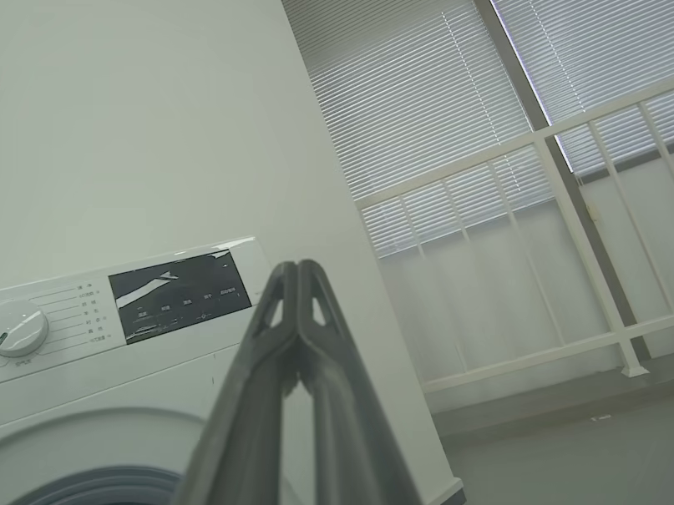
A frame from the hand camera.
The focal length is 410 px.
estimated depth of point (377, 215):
5.8 ft
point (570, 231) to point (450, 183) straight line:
1.5 ft
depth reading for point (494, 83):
5.2 ft
